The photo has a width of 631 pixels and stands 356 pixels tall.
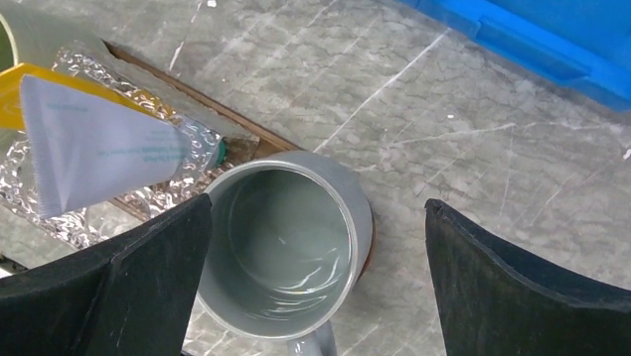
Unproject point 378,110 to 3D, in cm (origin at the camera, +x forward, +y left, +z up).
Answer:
(31.9, -4.7, 5.1)

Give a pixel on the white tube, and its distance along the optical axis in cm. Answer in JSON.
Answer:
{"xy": [97, 148], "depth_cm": 17.3}

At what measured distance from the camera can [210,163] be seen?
23.1cm

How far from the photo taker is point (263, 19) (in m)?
0.326

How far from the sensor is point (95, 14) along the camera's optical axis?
341mm

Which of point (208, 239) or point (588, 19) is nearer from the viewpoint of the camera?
point (208, 239)

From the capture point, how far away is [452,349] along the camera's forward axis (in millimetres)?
114

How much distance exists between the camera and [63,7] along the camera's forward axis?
344mm

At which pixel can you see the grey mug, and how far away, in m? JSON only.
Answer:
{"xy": [284, 243], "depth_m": 0.298}

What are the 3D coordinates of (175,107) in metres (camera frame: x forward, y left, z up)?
(0.229, 0.074, 0.038)

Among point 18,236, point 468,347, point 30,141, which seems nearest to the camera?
point 468,347

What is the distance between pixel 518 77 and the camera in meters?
0.306

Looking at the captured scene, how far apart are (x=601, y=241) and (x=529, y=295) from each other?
0.968 feet

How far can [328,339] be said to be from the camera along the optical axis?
9.65 inches

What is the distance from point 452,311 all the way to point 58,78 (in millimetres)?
169

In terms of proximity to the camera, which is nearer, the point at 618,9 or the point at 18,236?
the point at 618,9

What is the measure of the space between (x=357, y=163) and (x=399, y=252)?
7.4 centimetres

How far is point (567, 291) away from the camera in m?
0.070

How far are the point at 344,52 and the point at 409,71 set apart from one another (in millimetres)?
51
